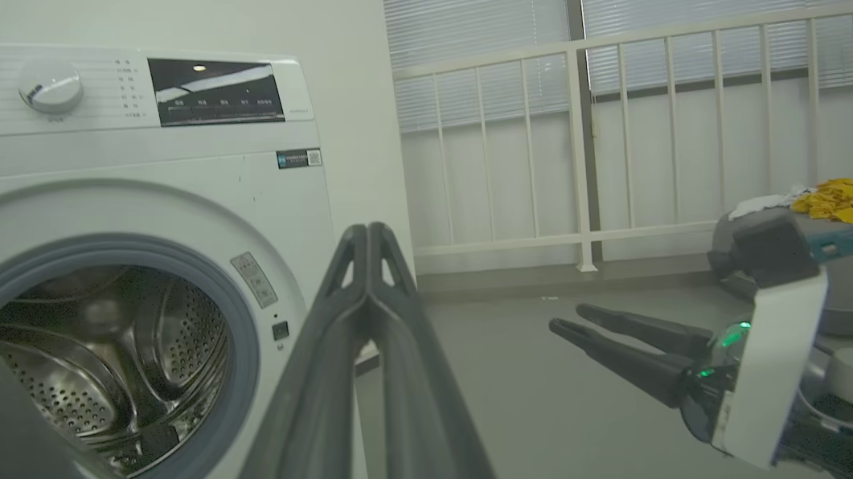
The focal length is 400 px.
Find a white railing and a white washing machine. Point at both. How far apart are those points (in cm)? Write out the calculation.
White railing: at (573, 48), depth: about 175.1 cm
White washing machine: at (98, 175), depth: about 41.5 cm
Difference across the image: about 136.9 cm
Depth difference = 175.1 - 41.5 = 133.6 cm
Distance = sqrt(difference across the image^2 + depth difference^2) = sqrt(136.9^2 + 133.6^2) = 191.3 cm
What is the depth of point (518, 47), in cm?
186.9
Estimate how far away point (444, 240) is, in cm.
211.1
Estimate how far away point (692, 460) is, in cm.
79.2
